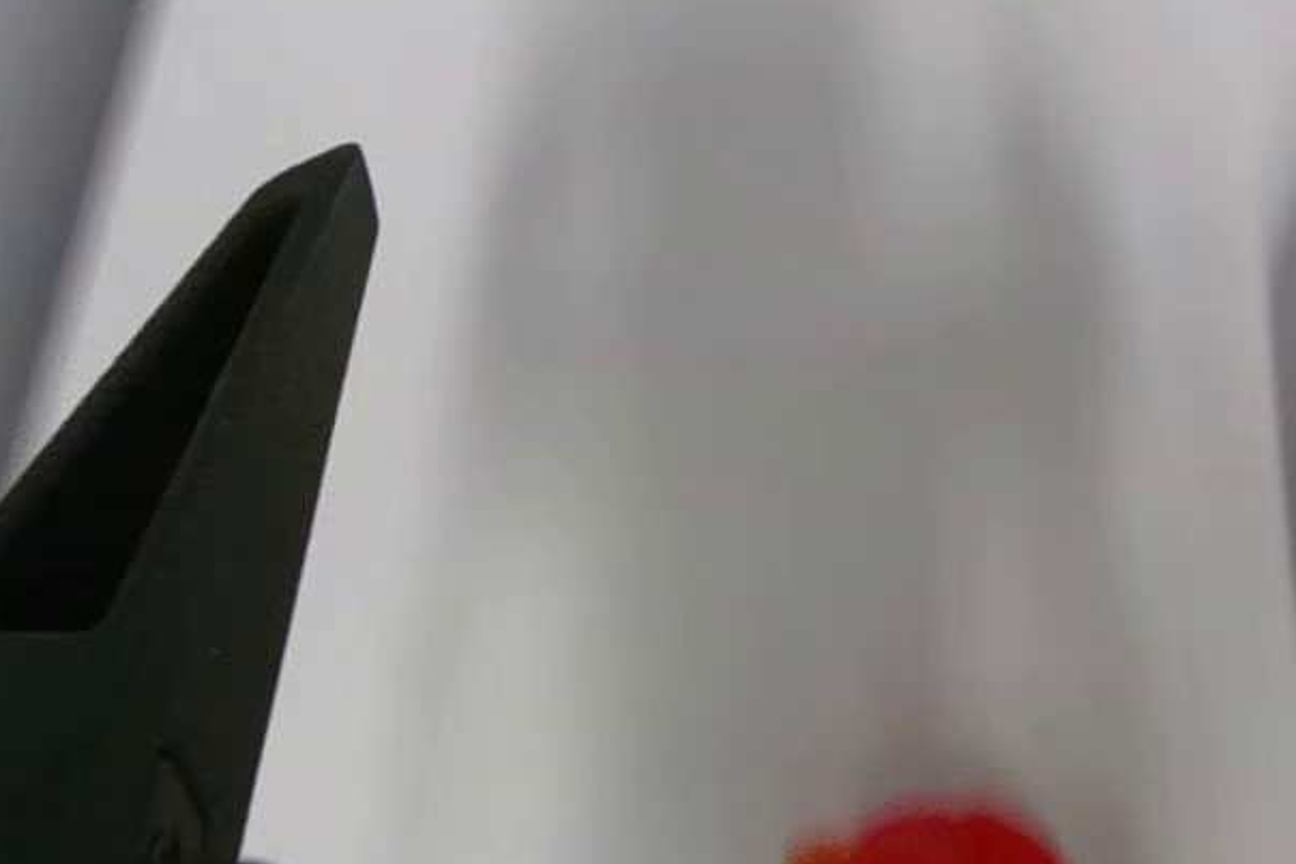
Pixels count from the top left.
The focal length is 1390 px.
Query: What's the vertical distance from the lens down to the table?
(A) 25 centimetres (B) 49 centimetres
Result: (A)
